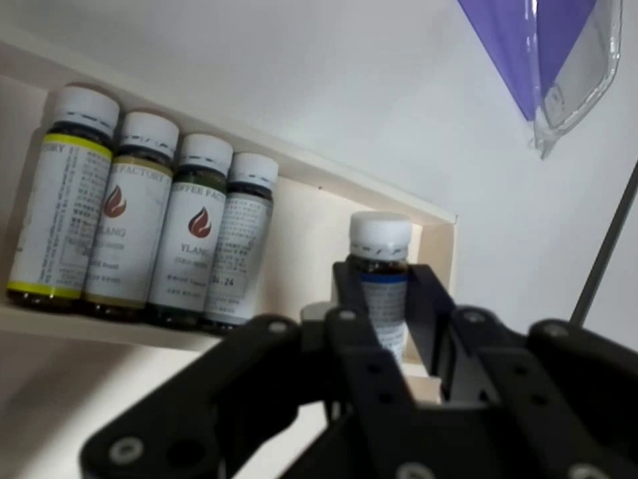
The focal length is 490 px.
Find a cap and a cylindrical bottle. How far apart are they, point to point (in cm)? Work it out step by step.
Cap: at (85, 107), depth ≈ 18.0 cm
Cylindrical bottle: at (70, 177), depth ≈ 17.2 cm
Gap in the image plane ≈ 2.7 cm
Depth gap = 18.0 - 17.2 = 0.8 cm
Straight-line distance = √(gap in the image plane² + depth gap²) = √(2.7² + 0.8²) = 2.8 cm
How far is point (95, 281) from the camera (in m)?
0.18
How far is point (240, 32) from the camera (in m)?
0.24
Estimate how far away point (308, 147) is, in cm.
26.2
